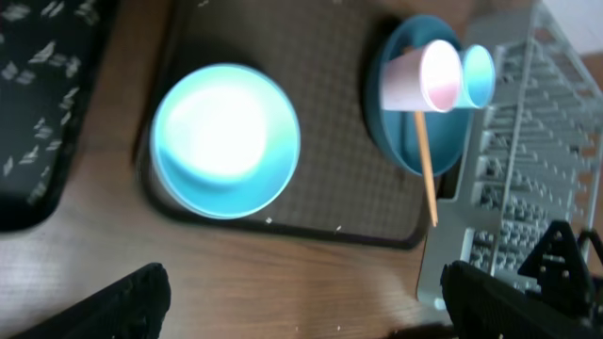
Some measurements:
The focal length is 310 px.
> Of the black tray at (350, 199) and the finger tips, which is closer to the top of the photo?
The black tray at (350, 199) is nearer the top of the photo than the finger tips.
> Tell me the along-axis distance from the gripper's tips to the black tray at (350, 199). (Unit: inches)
10.2 inches ahead.
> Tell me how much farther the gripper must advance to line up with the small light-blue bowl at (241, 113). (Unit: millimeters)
About 205 millimeters, forward only.
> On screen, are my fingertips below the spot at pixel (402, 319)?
No.
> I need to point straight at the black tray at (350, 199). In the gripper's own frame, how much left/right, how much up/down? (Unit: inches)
Go 2.3 inches to the right and 5.1 inches down.
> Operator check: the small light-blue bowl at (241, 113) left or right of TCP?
For the small light-blue bowl at (241, 113), it's left.
